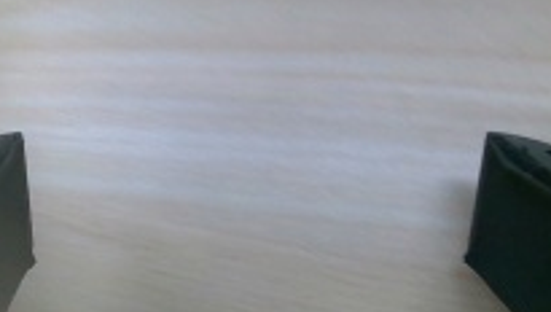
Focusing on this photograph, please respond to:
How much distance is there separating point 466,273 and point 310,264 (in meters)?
0.032

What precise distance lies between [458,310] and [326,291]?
0.026 meters

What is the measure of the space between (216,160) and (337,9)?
4.7 cm

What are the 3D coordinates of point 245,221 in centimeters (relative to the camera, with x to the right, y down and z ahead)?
(-0.7, 1.5, 13.4)

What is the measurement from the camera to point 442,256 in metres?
0.128

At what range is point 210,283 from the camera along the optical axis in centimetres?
13.2

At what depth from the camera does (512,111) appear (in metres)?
0.134

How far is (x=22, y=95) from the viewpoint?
0.148m

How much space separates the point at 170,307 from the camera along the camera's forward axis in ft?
0.431

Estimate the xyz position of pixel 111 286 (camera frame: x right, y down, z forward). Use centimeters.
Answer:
(-3.8, 3.0, 13.4)

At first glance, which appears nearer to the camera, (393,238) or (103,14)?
(393,238)

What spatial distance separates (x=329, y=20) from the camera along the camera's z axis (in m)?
0.144

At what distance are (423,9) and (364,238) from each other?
0.056 metres

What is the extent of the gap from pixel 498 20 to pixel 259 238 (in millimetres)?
74

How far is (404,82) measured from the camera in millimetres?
138

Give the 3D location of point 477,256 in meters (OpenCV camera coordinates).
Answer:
(0.034, 0.017, 0.108)

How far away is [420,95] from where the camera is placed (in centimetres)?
13.7

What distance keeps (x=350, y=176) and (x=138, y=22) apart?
0.067 metres

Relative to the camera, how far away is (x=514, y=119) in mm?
134
